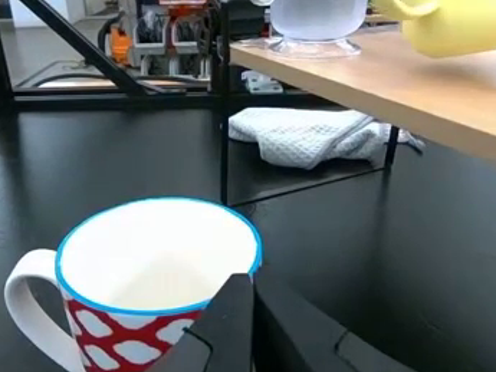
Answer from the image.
Q: Tell me the distance from the viewpoint to the mug at (489, 3). Answer in metres.
A: 0.224 m
Q: does the tool need to go right to center on the mug at (489, 3)
A: yes
Q: Should the gripper go up or down in the onboard camera view so it's aimed squarely at the mug at (489, 3)?
A: up
